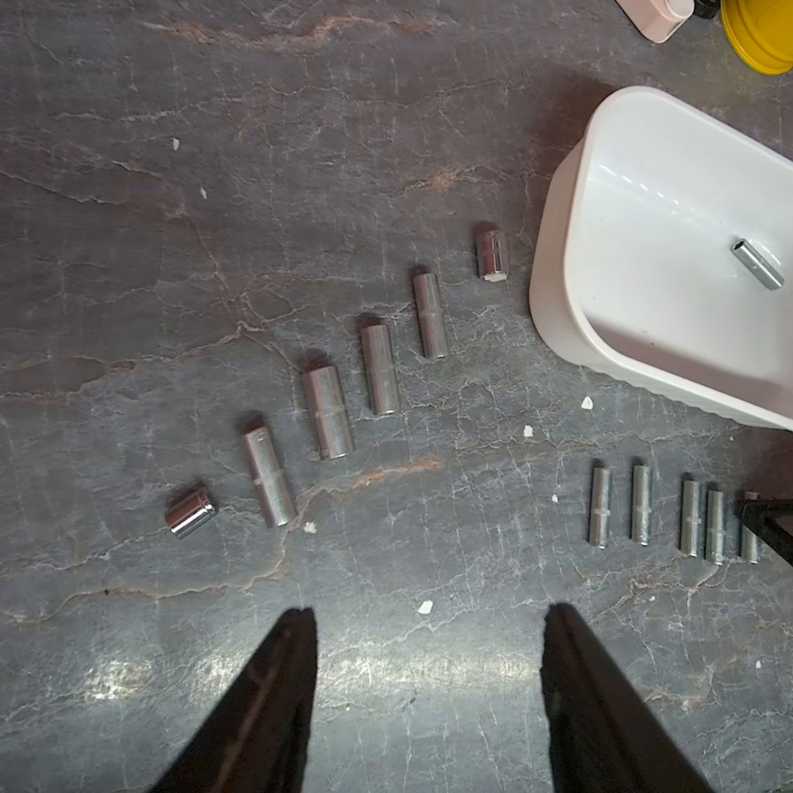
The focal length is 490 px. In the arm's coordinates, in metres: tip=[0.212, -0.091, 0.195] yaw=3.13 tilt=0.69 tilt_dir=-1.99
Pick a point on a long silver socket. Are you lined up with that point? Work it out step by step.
Long silver socket: pixel (324, 381)
Spot straight below the gripper: (322, 503)
Error right in the image ≈ -0.003 m
Error up in the image ≈ 0.061 m
Image right, in the arm's axes = (cos(yaw), sin(yaw)) = (cos(3.13), sin(3.13)) = (-1.000, 0.012)
Image up, in the arm's axes = (-sin(yaw), cos(yaw)) = (-0.012, -1.000)
Move = error right × image right + error up × image up = -0.003 × (-1.000, 0.012) + 0.061 × (-0.012, -1.000) = (0.002, -0.061) m
New position = tip + move = (0.212, -0.091) + (0.002, -0.061) = (0.214, -0.152) m
Distance to move = √(0.002² + (-0.061)²) = 0.061 m
Lined up (within 0.02 m)? 0.061 ≥ 0.02, so no
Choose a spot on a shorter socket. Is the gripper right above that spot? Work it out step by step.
Shorter socket: pixel (426, 284)
Spot straight below the gripper: (322, 503)
Error right in the image ≈ 0.056 m
Error up in the image ≈ 0.119 m
Image right, in the arm's axes = (cos(yaw), sin(yaw)) = (cos(3.13), sin(3.13)) = (-1.000, 0.012)
Image up, in the arm's axes = (-sin(yaw), cos(yaw)) = (-0.012, -1.000)
Move = error right × image right + error up × image up = 0.056 × (-1.000, 0.012) + 0.119 × (-0.012, -1.000) = (-0.057, -0.118) m
New position = tip + move = (0.212, -0.091) + (-0.057, -0.118) = (0.155, -0.209) m
Distance to move = √((-0.057)² + (-0.118)²) = 0.131 m
Lined up (within 0.02 m)? 0.131 ≥ 0.02, so no
